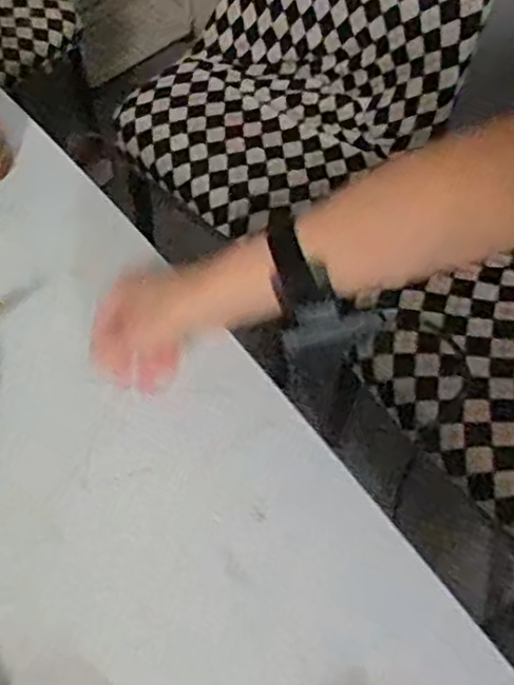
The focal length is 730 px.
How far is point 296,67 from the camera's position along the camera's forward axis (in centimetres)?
116.5

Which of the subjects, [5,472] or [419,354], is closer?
[5,472]

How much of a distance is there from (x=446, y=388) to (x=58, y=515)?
532mm

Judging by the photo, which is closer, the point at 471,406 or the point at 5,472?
the point at 5,472

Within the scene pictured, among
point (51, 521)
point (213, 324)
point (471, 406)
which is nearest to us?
point (213, 324)

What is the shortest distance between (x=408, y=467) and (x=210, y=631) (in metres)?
0.42

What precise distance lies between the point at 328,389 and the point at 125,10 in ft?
4.44

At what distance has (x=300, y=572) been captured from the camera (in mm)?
588

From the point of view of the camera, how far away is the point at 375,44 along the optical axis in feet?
3.46

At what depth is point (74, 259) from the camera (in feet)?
2.22

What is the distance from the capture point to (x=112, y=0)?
179.9 centimetres

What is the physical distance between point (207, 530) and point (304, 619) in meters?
0.09

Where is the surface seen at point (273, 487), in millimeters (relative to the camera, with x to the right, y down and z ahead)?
(10, 107, 605)

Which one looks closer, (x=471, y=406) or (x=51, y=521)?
(x=51, y=521)

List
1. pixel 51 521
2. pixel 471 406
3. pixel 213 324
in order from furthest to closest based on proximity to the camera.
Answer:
pixel 471 406
pixel 51 521
pixel 213 324

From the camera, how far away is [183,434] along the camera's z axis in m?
0.62

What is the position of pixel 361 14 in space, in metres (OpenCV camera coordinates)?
(0.155, -0.481, 1.025)

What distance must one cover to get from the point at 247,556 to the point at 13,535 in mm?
178

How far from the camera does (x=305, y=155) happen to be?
43.54 inches

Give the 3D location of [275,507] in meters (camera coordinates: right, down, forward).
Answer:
(0.012, 0.121, 0.601)

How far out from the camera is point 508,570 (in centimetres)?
90.9

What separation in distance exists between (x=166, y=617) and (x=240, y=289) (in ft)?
0.82

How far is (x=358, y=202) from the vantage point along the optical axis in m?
0.43
